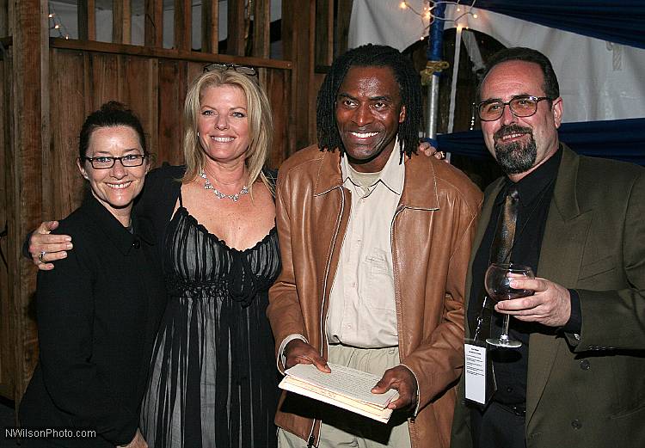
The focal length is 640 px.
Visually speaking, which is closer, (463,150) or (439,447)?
(439,447)

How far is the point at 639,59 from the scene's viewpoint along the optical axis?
3.16 meters

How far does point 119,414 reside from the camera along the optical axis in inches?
87.0

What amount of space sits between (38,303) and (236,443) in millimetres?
950

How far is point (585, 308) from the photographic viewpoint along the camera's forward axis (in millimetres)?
1757

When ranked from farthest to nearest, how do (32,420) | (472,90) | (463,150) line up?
(472,90) → (463,150) → (32,420)

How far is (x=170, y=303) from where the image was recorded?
2.49 metres

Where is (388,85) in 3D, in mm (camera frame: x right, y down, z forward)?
(241, -506, 2328)

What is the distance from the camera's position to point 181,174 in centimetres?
270

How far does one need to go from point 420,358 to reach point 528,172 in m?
0.72

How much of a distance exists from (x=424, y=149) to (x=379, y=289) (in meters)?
0.58

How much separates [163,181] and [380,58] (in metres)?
1.01

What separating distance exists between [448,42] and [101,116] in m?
3.10

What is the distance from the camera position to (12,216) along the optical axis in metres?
4.17

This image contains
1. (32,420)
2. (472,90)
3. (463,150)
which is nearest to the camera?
(32,420)

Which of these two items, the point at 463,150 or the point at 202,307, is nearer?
the point at 202,307

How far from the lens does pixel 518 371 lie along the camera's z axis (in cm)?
199

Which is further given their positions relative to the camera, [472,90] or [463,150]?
[472,90]

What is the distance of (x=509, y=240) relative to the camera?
206 cm

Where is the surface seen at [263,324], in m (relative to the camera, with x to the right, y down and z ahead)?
(-0.24, 0.41, 2.58)

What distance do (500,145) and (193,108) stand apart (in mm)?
1283

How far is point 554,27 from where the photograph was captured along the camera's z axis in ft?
11.2

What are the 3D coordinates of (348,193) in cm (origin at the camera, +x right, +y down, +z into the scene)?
(10, -11, 242)
